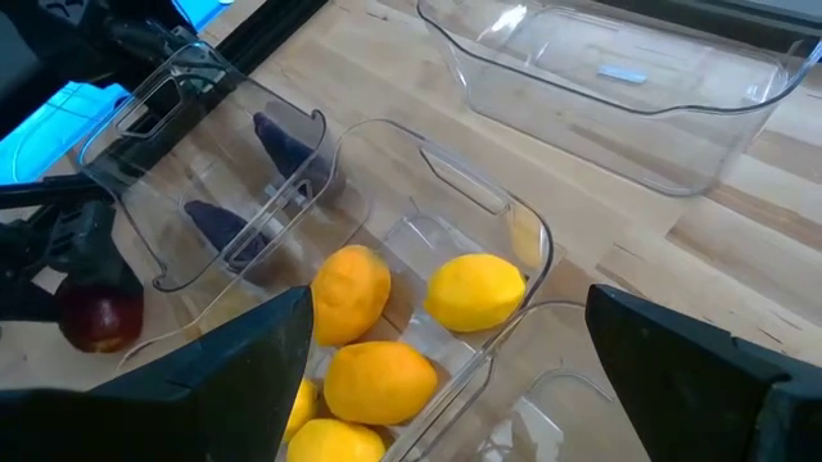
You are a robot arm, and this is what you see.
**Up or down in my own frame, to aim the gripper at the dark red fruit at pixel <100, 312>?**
Down.

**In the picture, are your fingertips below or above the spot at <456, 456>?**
Above.

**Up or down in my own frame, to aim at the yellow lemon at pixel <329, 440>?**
Down.

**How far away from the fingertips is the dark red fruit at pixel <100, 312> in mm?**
About 378 millimetres.

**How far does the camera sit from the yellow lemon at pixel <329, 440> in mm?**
About 264 millimetres.

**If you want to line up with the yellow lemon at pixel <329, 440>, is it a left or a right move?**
Left.

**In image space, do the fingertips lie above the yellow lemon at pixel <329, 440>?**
Yes.

